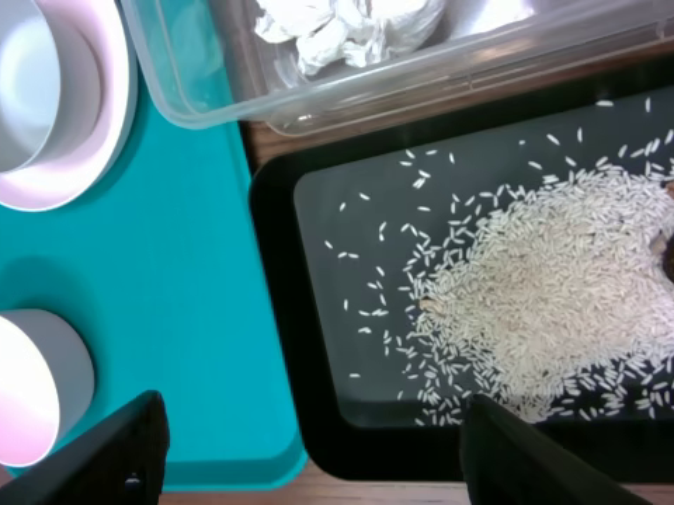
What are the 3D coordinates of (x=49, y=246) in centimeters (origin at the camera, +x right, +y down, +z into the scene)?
(-22.4, -0.5, 34.2)

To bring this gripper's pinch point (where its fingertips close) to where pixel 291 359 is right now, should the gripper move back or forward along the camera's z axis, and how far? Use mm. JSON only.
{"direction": "forward", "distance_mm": 166}

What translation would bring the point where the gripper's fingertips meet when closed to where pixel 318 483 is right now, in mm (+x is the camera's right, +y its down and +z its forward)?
(-8, 123, 215)

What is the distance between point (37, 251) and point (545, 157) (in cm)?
36.4

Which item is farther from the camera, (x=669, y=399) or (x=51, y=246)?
(x=51, y=246)

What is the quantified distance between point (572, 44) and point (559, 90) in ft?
0.120

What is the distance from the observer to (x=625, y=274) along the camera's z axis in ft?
0.771

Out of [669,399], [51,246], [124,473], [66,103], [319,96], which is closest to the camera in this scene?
[124,473]

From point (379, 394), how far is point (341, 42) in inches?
8.02

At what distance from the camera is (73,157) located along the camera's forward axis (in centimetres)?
30.9

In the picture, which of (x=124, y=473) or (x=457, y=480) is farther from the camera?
(x=457, y=480)

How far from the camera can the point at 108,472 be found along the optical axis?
0.068m

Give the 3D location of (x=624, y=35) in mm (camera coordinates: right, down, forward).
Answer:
(134, -102, 219)

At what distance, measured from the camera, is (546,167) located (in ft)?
0.782

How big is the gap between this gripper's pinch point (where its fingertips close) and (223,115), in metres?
0.126

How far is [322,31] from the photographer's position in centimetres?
22.8

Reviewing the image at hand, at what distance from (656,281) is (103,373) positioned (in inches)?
14.56

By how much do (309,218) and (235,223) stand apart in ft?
0.170

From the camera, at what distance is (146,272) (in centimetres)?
32.0

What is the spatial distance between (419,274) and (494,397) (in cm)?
8.3

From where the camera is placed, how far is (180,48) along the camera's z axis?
7.80 inches

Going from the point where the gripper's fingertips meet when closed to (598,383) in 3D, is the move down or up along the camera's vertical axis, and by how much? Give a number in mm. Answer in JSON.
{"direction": "down", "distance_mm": 35}

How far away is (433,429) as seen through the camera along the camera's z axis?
27.8 cm

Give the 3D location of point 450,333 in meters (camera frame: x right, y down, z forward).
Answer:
(0.065, 0.046, 0.266)

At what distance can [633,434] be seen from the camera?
0.244m

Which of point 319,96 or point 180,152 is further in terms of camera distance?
point 180,152

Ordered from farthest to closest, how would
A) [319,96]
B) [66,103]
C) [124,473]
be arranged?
[66,103] > [319,96] > [124,473]
